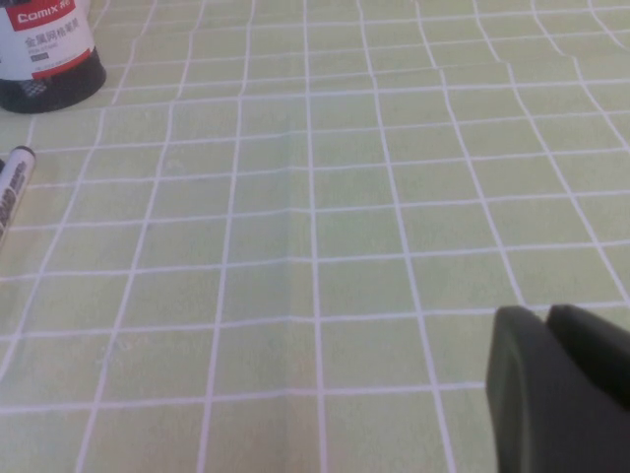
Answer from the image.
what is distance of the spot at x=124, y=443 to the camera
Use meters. 0.241 m
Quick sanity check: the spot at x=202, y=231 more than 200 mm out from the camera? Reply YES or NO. YES
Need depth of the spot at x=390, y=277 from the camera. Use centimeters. 30.0 cm
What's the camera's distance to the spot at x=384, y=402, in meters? 0.248 m
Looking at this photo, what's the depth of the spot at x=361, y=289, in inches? 11.6 in
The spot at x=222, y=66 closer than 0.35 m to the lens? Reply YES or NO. NO
